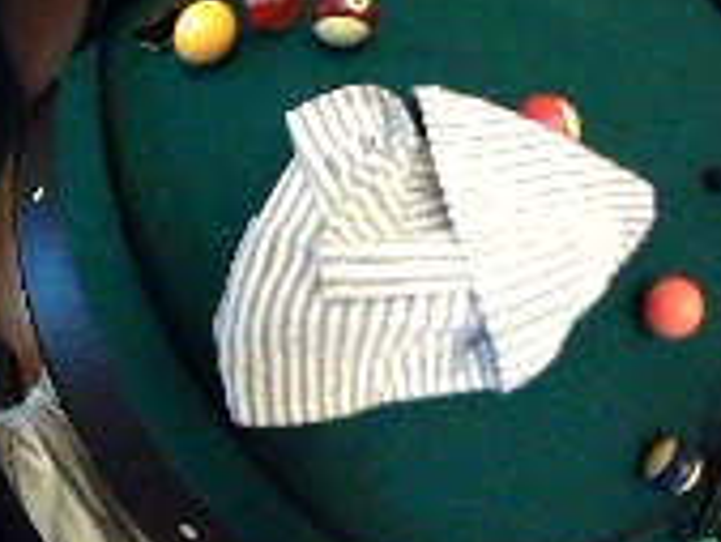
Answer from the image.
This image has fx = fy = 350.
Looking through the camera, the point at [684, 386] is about 24.1 centimeters away.
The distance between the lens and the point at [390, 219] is 22.1 centimeters.
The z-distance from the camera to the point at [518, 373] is 18.2 centimeters.
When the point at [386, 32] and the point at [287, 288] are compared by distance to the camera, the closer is the point at [287, 288].
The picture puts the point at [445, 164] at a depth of 21.2 centimeters.
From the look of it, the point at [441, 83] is 27.3 centimeters from the camera.
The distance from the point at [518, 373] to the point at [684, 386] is 25.4 centimeters.
